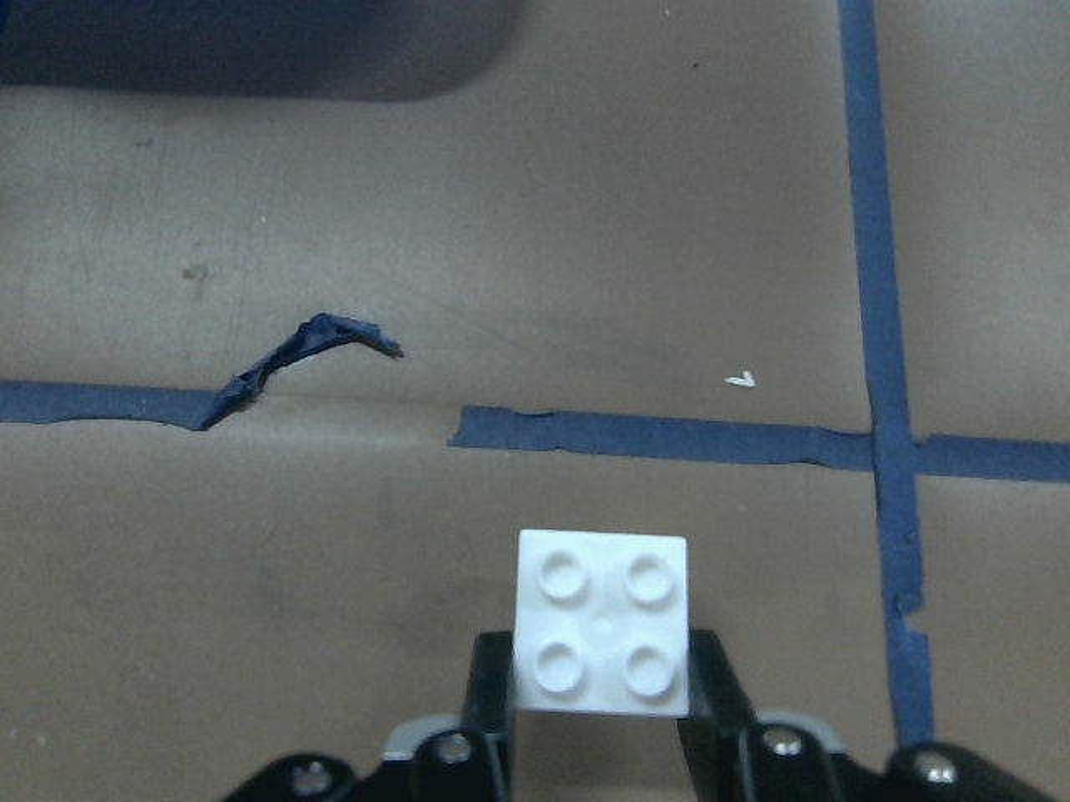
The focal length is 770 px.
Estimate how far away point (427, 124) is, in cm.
20.6
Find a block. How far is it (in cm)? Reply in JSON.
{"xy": [599, 634], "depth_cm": 14.1}
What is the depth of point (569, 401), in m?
0.187
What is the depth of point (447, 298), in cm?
19.3
